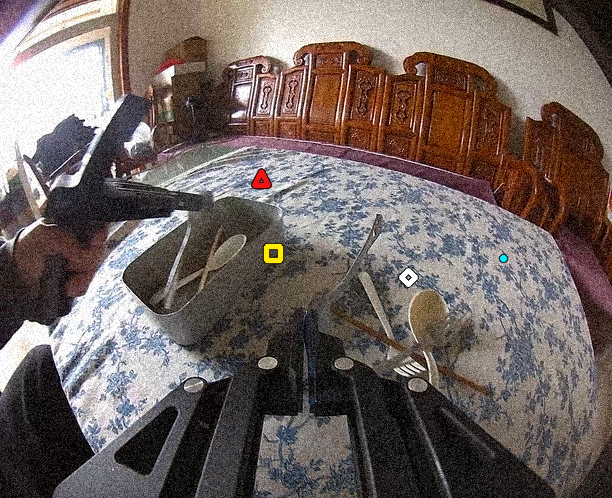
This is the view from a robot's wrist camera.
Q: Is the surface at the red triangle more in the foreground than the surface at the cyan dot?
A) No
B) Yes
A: A) No
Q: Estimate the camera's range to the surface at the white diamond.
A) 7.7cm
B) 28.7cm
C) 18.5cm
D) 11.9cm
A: B) 28.7cm
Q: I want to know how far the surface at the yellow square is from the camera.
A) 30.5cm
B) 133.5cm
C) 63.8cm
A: A) 30.5cm
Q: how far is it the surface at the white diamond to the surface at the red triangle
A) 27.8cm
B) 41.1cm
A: B) 41.1cm
